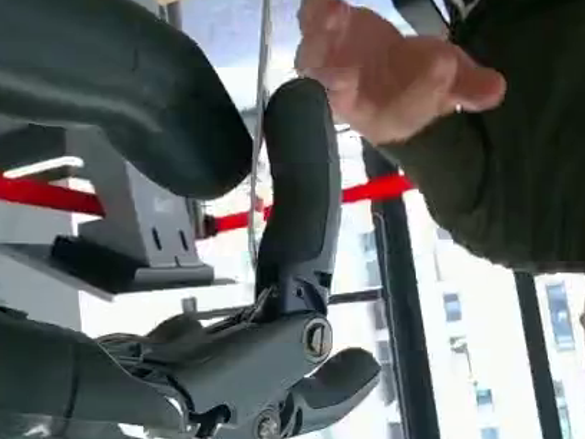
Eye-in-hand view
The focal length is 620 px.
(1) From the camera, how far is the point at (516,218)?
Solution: 0.720 meters
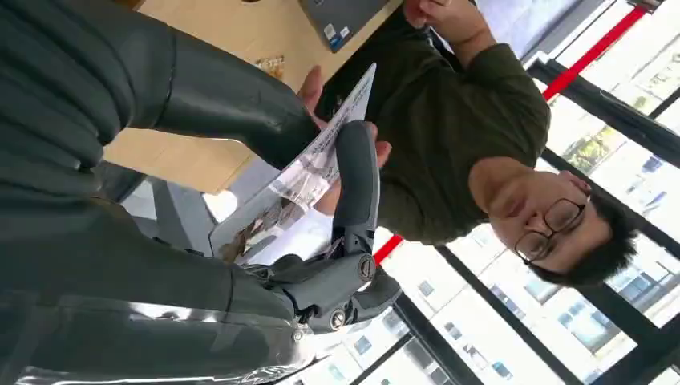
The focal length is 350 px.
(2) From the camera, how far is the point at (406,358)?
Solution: 2.961 meters
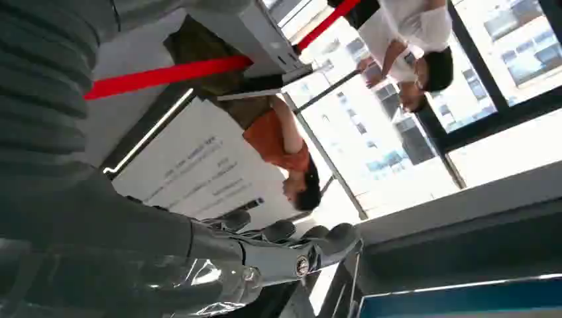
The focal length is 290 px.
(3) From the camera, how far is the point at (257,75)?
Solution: 1.162 meters
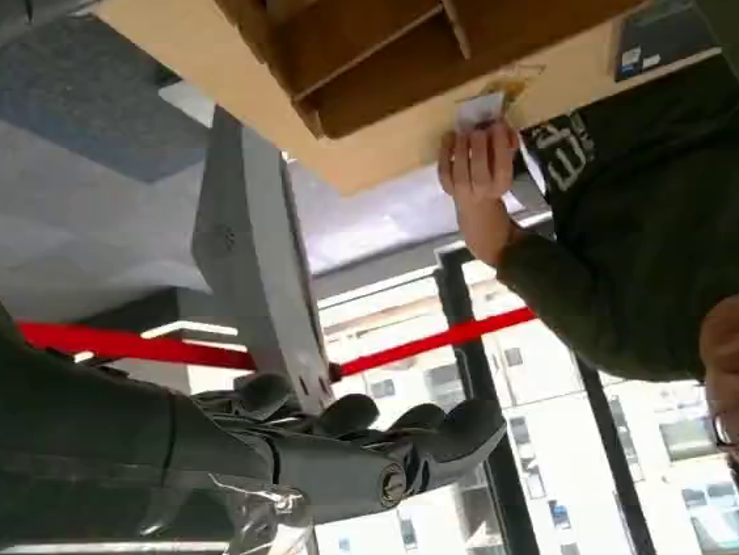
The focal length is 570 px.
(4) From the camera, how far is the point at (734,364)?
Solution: 0.711 meters
